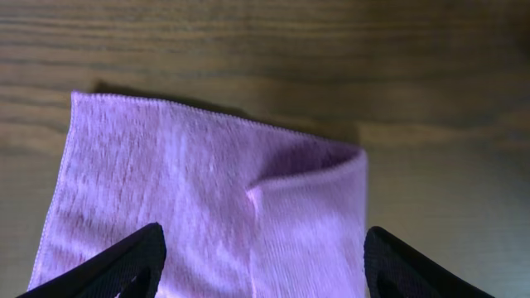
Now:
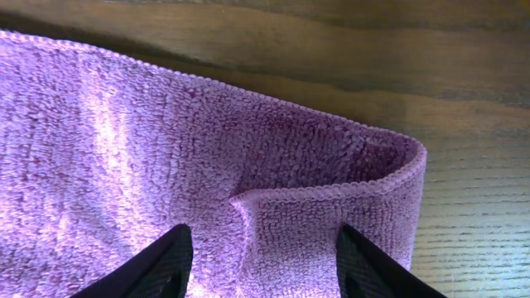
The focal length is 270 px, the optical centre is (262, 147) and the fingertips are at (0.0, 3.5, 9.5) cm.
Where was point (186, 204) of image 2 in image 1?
[219, 195]
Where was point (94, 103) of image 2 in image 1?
[166, 134]
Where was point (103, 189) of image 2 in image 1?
[168, 186]
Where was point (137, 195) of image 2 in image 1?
[189, 189]
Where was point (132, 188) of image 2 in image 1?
[186, 184]
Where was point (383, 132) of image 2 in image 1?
[338, 144]
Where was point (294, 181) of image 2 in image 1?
[284, 175]
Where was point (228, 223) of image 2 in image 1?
[244, 207]
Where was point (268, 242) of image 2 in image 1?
[269, 213]
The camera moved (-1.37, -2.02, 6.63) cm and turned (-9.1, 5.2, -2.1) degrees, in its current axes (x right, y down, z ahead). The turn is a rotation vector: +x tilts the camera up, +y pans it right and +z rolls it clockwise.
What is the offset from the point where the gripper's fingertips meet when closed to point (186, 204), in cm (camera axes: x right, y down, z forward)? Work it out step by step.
In image 1: (219, 195)
Lens distortion: small
Without the rotation = (219, 195) rotated by (9.1, -5.2, 2.1) degrees = (193, 150)
Shift in y = 150 − 204 = -54 px
Pixels from centre = 150 − 147 = 3 px
Depth = (focal length × move down − pixels from centre × move ahead) / shift = (270 × (-2.02) − 3 × 6.63) / (-54) = (-545.4 − 19.89) / (-54) = -565.29 / (-54) = 10.5 cm
Right of the camera = (x − centre x) × depth / focal length = (186 − 262) × 10.5 / 270 = -3.0 cm
Down from the camera = (y − centre y) × depth / focal length = (204 − 147) × 10.5 / 270 = 2.2 cm
From the fingertips = (right, down, depth) − fingertips = (-3.0, 2.2, 10.5) − (0.0, 3.5, 9.5) = (-3.0, -1.3, 1.0) cm
Between the fingers? maybe
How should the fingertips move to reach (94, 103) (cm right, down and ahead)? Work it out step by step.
In image 1: (166, 134)
Lens distortion: small
Without the rotation = (166, 134) rotated by (9.1, -5.2, 2.1) degrees = (136, 85)
Shift in x = 136 − 94 = 42 px
Pixels from centre = 136 − 262 = -126 px
Depth = (focal length × move right − pixels from centre × move ahead) / shift = (270 × (-1.37) − (-126) × 6.63) / 42 = (-369.9 − (-835.38)) / 42 = 465.48 / 42 = 11.1 cm
Right of the camera = (x − centre x) × depth / focal length = (94 − 262) × 11.1 / 270 = -6.9 cm
Down from the camera = (y − centre y) × depth / focal length = (103 − 147) × 11.1 / 270 = -1.8 cm
From the fingertips = (right, down, depth) − fingertips = (-6.9, -1.8, 11.1) − (0.0, 3.5, 9.5) = (-6.9, -5.3, 1.6) cm
Between the fingers? no
